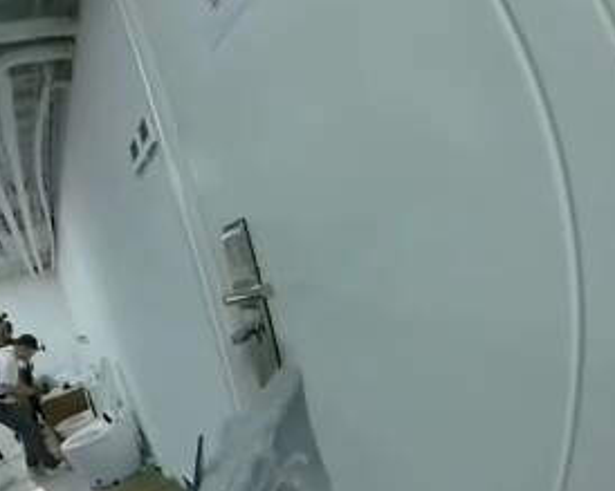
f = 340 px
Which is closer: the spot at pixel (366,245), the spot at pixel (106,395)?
the spot at pixel (366,245)
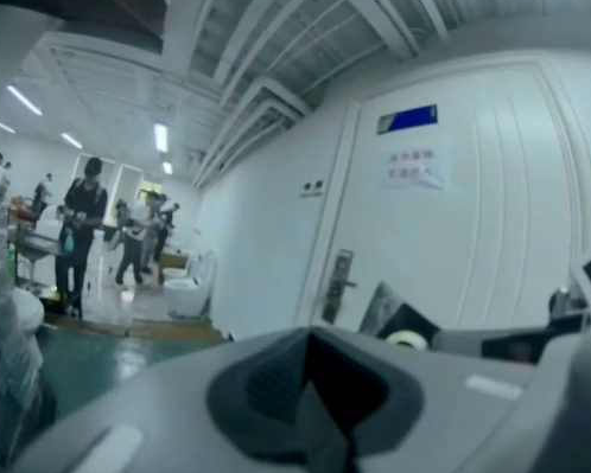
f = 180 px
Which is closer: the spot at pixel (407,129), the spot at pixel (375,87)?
the spot at pixel (407,129)
